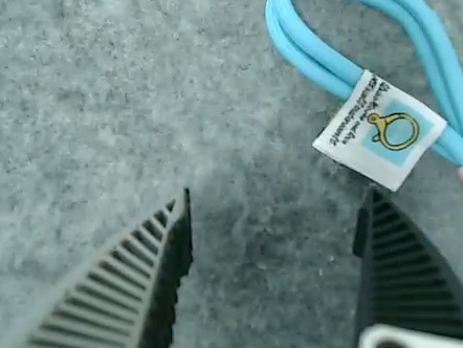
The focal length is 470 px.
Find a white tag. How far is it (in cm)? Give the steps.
Location: (380, 132)
Opposite edges: (354, 169), (408, 94)
Size in pixels = √((408 − 354)² + (169 − 94)²) = 92 px
Real size ≈ 2.6 cm
Distance = focal length × real size ÷ size in pixels = 470 × 2.6 ÷ 92 = 13.3 cm
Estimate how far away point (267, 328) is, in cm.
13.6
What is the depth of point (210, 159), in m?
0.144
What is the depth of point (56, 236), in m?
0.139
